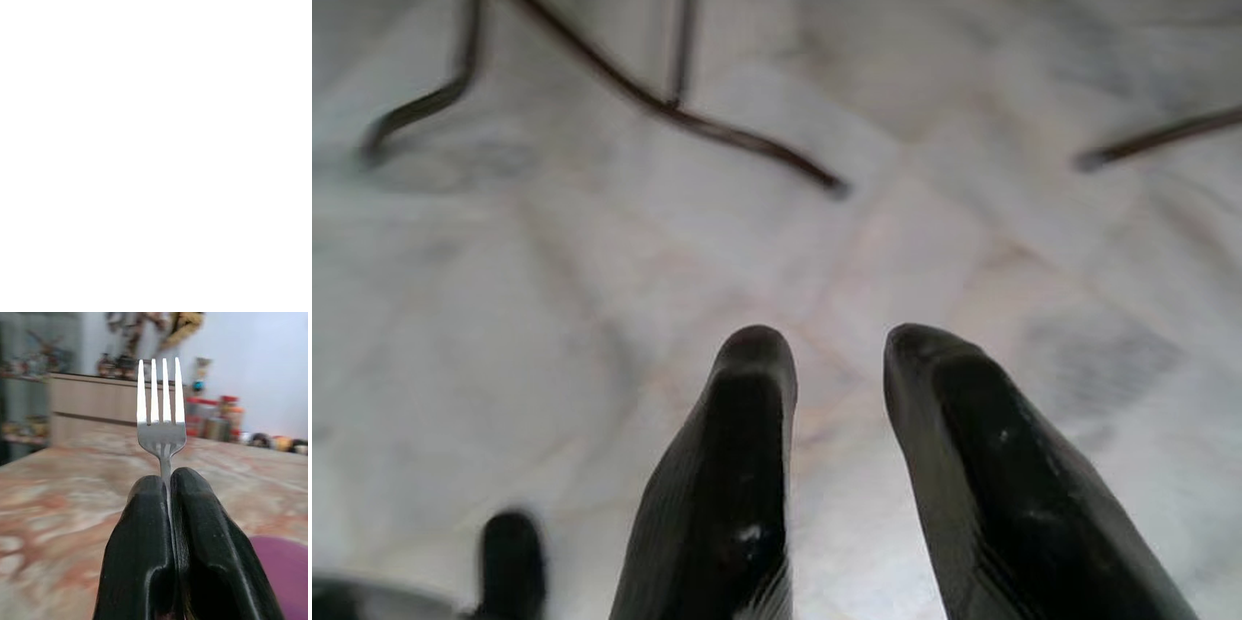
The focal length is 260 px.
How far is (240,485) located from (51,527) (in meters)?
0.393

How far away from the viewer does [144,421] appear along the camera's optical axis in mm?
135

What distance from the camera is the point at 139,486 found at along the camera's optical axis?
0.087m

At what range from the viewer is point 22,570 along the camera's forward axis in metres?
0.262

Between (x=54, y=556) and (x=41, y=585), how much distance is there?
0.140 ft

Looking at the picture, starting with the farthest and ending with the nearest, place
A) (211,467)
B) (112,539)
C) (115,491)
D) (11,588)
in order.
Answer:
(211,467)
(115,491)
(11,588)
(112,539)

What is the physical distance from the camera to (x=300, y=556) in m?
0.203

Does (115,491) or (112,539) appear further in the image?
(115,491)

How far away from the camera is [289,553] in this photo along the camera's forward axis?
8.08 inches

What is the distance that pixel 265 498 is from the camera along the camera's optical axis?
51.1cm

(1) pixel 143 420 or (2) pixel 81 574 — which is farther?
(2) pixel 81 574

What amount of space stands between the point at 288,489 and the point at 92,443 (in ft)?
1.753

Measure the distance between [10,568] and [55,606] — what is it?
0.072 m

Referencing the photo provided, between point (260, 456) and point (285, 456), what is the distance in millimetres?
120

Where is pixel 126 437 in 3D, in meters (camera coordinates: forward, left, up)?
(0.854, 0.092, 0.092)

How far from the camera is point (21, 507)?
37.2 cm

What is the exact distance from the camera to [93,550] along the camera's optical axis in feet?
1.003

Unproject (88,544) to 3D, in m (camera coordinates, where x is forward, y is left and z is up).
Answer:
(0.315, 0.080, -0.096)

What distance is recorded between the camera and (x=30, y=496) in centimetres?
40.6

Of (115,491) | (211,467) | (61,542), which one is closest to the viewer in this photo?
(61,542)

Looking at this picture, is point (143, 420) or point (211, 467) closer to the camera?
point (143, 420)

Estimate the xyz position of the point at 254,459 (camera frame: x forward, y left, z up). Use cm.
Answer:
(81.6, -31.2, 2.1)

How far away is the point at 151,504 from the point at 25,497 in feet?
1.274
